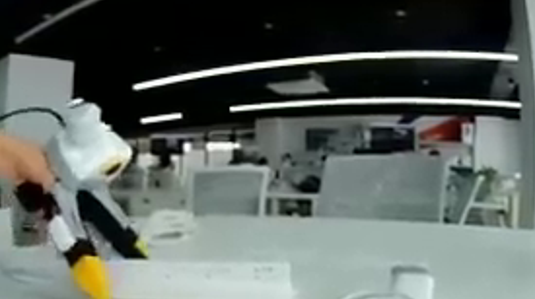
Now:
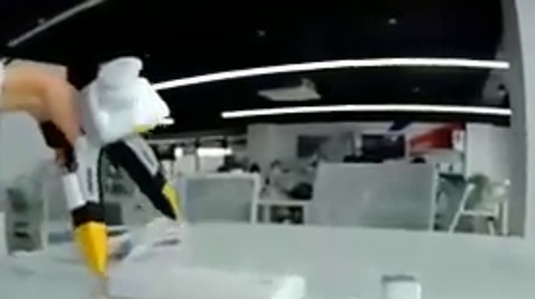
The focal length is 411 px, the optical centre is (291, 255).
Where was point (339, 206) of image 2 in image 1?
[348, 199]
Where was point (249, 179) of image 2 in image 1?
[258, 172]
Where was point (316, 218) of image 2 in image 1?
[324, 211]
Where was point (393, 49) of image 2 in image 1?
[402, 41]
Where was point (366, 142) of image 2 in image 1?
[375, 135]
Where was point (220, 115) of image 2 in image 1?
[228, 109]
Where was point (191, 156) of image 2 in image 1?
[200, 150]
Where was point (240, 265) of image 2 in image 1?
[245, 258]
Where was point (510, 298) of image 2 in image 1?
[523, 292]
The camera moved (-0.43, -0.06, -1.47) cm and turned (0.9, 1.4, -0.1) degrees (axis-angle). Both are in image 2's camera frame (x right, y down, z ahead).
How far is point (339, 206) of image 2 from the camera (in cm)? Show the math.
In image 1: (348, 199)
Lens distortion: small
Without the rotation = (348, 199) rotated by (-0.9, -1.4, 0.1) degrees = (338, 206)
Parallax in x = 338 − 339 = -1 px, too small to triangulate
Depth ≈ 149.8 cm
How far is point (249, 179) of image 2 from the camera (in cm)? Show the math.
In image 1: (258, 172)
Lens distortion: small
Without the rotation = (258, 172) rotated by (-0.9, -1.4, 0.1) degrees = (248, 178)
Parallax in x = 248 − 249 = -1 px, too small to triangulate
Depth ≈ 226.7 cm
